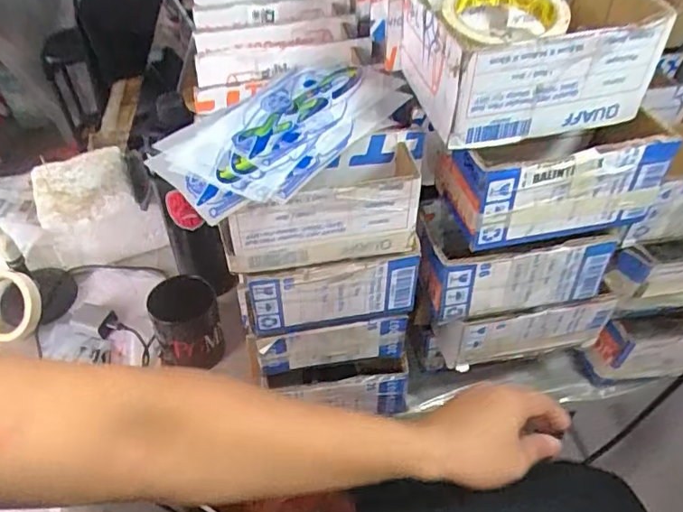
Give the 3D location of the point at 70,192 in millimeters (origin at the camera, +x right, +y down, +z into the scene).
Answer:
(-391, -91, 784)

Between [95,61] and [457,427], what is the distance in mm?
1418

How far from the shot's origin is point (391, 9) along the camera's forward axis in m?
0.511

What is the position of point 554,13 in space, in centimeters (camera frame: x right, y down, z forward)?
(16.2, -18.5, 47.0)

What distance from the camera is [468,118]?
43.2 cm

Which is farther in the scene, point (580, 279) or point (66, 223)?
point (66, 223)

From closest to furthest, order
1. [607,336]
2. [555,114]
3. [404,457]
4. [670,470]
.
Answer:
[404,457] → [555,114] → [607,336] → [670,470]

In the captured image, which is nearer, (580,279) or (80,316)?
(580,279)

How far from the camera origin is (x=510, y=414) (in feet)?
1.402

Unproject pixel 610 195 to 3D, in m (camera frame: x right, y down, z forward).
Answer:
(0.212, -0.046, 0.474)

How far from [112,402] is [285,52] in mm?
417

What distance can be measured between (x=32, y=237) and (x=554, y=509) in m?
0.878

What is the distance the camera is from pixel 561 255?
0.496m

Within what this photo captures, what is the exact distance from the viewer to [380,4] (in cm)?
54.4

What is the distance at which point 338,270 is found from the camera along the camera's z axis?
475 mm

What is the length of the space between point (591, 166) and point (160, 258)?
61.8 centimetres

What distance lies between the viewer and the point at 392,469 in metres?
0.401

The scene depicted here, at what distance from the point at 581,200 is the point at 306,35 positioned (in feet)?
1.096

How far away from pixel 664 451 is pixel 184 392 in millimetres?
669

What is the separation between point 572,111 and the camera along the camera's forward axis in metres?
0.449

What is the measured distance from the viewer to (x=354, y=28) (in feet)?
2.155

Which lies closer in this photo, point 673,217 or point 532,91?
point 532,91

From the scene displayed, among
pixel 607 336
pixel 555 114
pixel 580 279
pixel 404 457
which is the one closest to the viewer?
pixel 404 457
